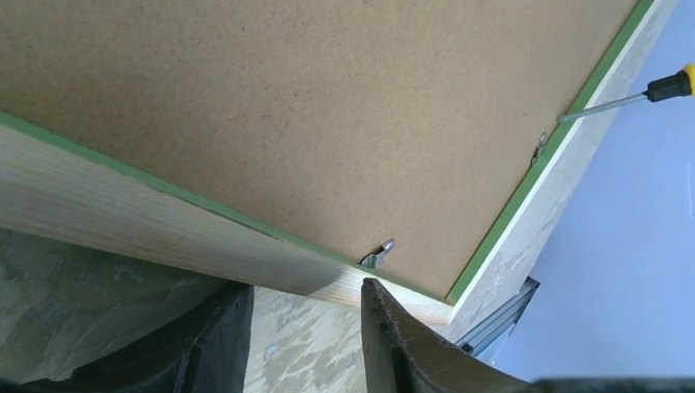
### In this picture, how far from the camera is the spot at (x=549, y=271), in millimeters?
624

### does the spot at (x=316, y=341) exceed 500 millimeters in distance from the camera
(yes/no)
No

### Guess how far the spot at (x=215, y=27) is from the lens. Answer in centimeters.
8.7

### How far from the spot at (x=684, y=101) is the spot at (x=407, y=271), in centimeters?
46.9

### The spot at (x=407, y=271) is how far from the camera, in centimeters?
22.3

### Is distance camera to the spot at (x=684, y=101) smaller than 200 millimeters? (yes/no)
No

